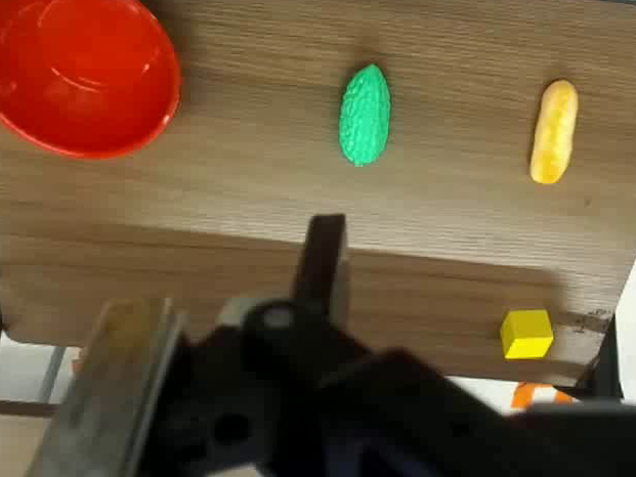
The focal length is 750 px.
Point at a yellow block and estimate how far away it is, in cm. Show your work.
Position in the image: (526, 326)
Edges: (501, 335), (552, 332)
Size in the image = sqrt((552 - 501)^2 + (335 - 332)^2) = 51 px
Physical size: about 5.5 cm
Distance from the camera = focal length * physical size / size in the image = 750 * 5.5 / 51 = 80.9 cm
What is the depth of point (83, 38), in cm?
60.8
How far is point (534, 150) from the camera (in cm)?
68.5
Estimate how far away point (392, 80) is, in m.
0.646
